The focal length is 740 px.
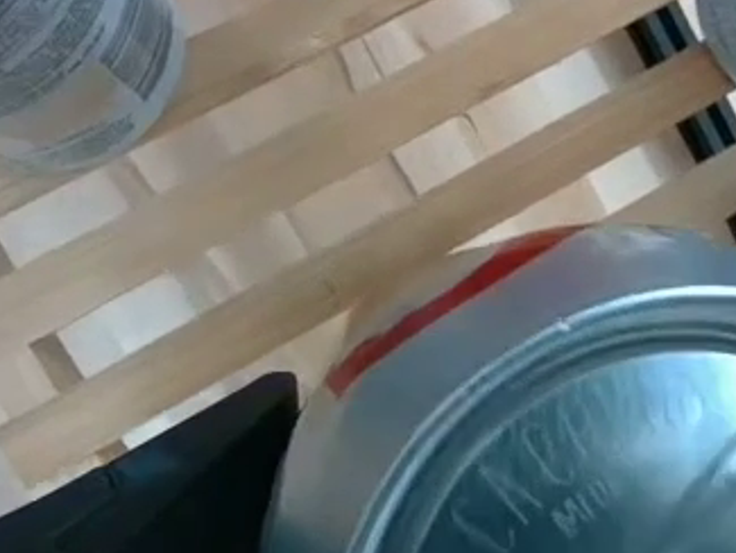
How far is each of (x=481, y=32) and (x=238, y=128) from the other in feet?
0.195

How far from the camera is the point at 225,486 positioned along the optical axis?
0.084m

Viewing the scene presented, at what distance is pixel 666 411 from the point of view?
6.1 centimetres

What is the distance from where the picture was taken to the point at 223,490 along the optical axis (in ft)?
0.273

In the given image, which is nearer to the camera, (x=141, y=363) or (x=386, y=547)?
(x=386, y=547)

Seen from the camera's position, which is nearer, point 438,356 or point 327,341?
point 438,356

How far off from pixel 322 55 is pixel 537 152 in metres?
0.054

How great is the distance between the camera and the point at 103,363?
0.565 ft

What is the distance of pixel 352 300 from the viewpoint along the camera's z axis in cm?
17.0

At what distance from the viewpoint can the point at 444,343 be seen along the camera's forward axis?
70 millimetres

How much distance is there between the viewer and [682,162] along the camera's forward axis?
0.172 meters

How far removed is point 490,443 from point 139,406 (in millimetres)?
125

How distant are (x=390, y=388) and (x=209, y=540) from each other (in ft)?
0.090

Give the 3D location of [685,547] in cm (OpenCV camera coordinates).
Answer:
(2.7, 2.4, 6.0)

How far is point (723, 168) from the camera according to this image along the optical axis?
171 mm

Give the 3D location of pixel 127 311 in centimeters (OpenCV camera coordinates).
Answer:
(-5.2, 0.8, 17.2)

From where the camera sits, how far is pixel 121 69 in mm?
133

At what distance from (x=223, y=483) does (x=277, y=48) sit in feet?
0.374

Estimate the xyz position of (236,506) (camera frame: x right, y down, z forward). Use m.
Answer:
(-0.015, 0.026, 0.087)

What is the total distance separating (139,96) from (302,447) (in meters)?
0.093

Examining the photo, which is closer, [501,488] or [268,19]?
[501,488]
